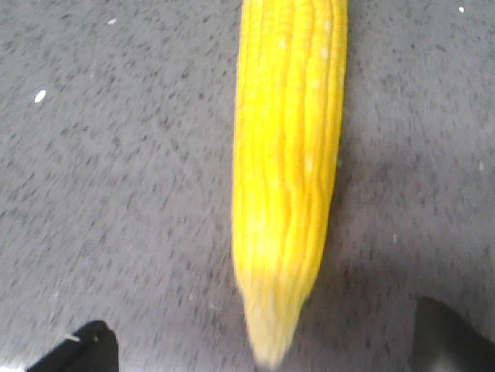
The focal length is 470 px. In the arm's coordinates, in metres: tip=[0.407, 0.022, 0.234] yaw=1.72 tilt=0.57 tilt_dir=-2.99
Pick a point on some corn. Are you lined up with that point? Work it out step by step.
Corn: pixel (292, 62)
Spot straight below the gripper: (271, 339)
Offset right in the image: about 0.012 m
Offset up in the image: about 0.119 m
Image right, in the arm's axes = (cos(yaw), sin(yaw)) = (cos(1.72), sin(1.72)) = (-0.149, 0.989)
Image up, in the arm's axes = (-sin(yaw), cos(yaw)) = (-0.989, -0.149)
Move = offset right * image right + offset up * image up = 0.012 * (-0.149, 0.989) + 0.119 * (-0.989, -0.149) = (-0.119, -0.006) m
Goal = tip + move = (0.407, 0.022) + (-0.119, -0.006) = (0.288, 0.016) m
Length of the move = sqrt((-0.119)^2 + (-0.006)^2) = 0.119 m
Lined up (within 0.02 m)? 0.119 >= 0.02, so no
